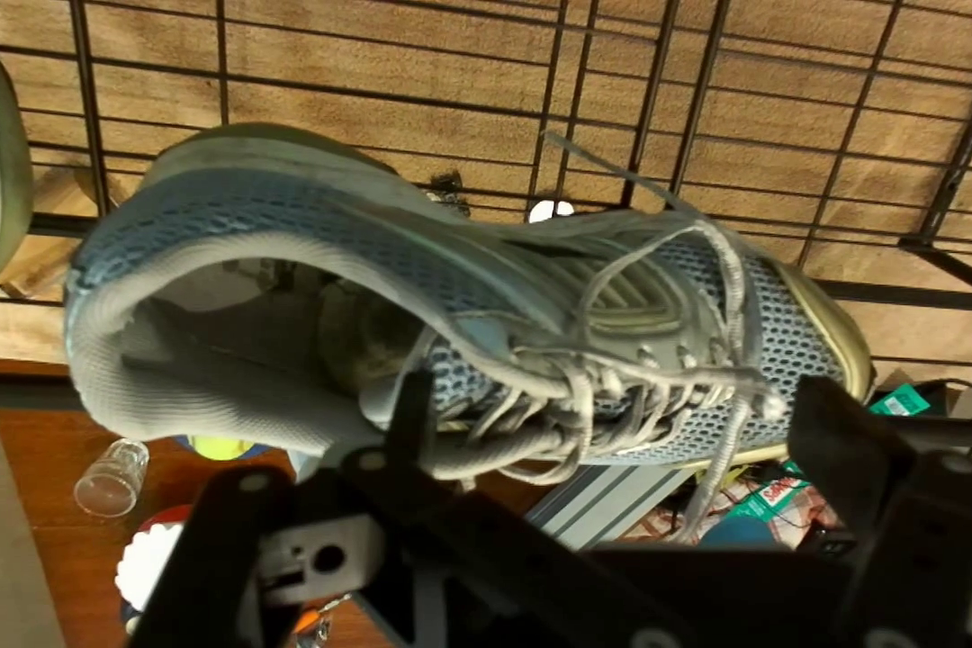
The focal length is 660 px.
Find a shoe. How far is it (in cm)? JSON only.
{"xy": [615, 336], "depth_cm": 17.9}
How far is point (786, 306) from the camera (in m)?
0.219
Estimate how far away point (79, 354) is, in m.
0.151
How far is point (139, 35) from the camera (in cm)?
48.6
